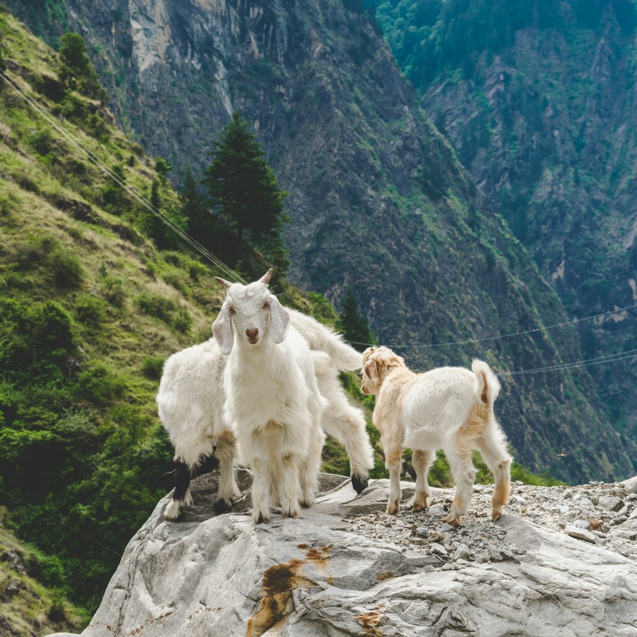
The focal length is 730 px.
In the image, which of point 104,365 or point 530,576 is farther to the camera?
point 104,365

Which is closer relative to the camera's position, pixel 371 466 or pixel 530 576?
pixel 530 576

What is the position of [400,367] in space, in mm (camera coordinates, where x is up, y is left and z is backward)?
(-633, -1058, -9320)

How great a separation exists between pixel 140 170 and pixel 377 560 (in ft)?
146

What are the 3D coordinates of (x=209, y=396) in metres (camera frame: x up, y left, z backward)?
(-0.95, 1.33, -8.88)

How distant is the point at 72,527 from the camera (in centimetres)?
2056

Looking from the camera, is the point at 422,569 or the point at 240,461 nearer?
the point at 422,569

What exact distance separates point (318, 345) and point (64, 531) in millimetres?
13661

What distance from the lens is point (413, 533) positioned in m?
7.58

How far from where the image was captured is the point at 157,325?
29672mm

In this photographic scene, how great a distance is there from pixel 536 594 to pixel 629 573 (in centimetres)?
94

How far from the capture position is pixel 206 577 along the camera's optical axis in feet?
25.1

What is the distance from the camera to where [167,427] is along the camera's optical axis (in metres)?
9.22

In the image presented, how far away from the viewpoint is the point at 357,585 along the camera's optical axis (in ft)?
22.1

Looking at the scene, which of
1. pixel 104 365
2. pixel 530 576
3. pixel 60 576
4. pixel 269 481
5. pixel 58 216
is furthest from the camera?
pixel 58 216

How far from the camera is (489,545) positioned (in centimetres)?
717

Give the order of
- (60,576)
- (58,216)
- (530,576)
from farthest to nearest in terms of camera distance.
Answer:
(58,216), (60,576), (530,576)

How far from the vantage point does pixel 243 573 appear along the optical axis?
7.02m

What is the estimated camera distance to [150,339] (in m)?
28.6

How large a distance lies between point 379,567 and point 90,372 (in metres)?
19.8

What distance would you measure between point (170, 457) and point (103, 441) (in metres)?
2.83

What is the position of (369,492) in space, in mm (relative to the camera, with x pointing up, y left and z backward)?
(-2284, -672, -9531)

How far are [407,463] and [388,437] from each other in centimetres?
1282
